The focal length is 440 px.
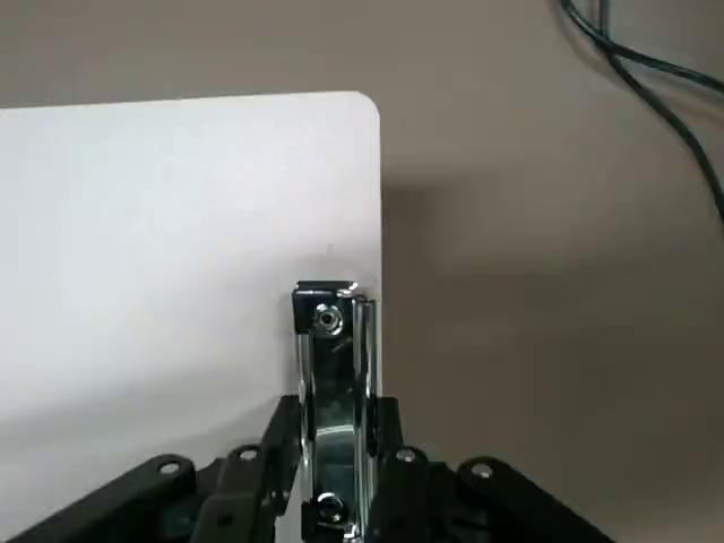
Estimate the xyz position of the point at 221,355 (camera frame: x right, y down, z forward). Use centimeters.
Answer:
(-5.1, 2.8, 15.8)

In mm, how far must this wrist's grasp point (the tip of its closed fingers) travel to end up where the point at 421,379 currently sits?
166

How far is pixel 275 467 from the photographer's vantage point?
0.374ft

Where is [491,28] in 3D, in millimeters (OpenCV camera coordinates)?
(85, -165, 289)

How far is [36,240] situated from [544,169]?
0.286 m

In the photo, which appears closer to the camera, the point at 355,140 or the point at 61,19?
the point at 355,140

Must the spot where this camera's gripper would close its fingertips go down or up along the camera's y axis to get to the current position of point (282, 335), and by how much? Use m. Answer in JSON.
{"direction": "up", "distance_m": 0.030}

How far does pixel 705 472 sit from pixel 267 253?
0.365 meters

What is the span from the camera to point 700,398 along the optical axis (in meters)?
0.316

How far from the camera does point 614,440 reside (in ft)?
1.045

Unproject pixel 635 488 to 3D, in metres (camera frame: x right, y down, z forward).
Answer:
(0.201, 0.156, 0.322)

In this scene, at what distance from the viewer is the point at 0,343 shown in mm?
159

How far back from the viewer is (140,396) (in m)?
0.162

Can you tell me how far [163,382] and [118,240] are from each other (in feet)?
0.176

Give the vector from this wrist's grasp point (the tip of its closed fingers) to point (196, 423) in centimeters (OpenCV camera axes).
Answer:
(-5.4, 0.3, 0.6)

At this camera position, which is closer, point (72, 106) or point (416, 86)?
point (72, 106)

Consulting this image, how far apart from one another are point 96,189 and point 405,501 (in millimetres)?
140

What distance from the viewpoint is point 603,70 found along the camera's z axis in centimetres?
29.2

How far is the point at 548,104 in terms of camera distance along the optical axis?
294mm

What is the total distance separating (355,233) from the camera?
148mm

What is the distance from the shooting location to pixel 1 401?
16.2 centimetres

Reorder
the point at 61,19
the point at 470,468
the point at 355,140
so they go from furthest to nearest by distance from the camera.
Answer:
the point at 61,19, the point at 355,140, the point at 470,468

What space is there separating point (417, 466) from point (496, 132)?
9.89 inches

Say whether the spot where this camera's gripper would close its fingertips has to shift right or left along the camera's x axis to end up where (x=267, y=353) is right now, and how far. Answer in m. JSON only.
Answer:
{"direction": "left", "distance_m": 0.026}

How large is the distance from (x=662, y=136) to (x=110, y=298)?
0.342 meters

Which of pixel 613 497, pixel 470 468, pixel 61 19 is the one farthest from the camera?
pixel 613 497
